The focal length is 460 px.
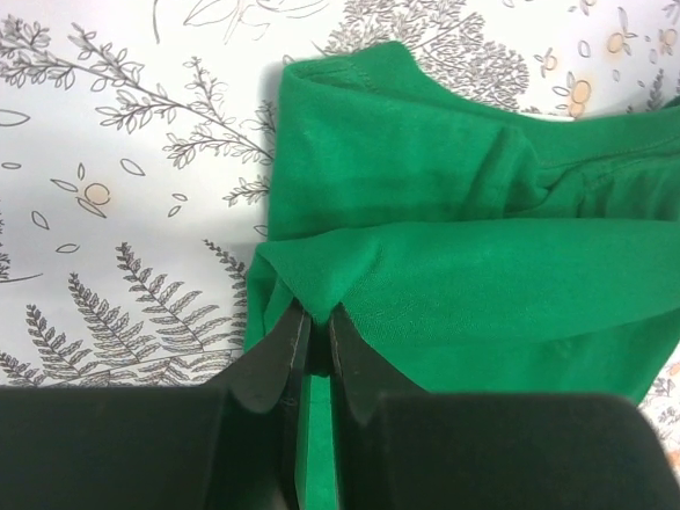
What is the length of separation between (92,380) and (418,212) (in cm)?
14.4

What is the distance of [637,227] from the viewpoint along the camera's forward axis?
0.198 metres

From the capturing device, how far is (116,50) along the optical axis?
129 millimetres

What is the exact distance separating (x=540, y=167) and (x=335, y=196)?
9.5 centimetres

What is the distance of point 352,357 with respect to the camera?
9.4cm

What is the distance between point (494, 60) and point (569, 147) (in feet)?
0.181

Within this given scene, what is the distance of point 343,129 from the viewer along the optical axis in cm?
15.8

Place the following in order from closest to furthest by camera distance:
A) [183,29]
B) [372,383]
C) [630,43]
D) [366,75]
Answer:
[372,383]
[183,29]
[366,75]
[630,43]

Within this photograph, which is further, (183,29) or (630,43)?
(630,43)

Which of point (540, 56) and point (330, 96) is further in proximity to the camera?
point (540, 56)

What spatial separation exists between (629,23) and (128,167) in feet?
0.700

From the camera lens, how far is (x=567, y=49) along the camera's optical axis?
0.629 ft

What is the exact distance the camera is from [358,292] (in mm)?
141

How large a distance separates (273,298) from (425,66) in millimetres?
103

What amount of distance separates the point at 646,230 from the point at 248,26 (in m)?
0.181

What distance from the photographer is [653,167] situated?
0.216m

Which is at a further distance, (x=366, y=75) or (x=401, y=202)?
(x=401, y=202)

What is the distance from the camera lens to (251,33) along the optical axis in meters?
0.142

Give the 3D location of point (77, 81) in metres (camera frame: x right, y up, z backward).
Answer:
(-0.077, 0.051, -0.128)

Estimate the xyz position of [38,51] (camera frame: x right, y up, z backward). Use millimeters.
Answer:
(-84, 57, -122)

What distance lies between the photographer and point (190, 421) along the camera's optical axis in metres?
0.036

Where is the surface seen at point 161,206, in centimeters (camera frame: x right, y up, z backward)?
(-6.1, 1.6, -15.3)

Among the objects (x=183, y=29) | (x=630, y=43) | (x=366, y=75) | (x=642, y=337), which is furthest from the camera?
(x=642, y=337)
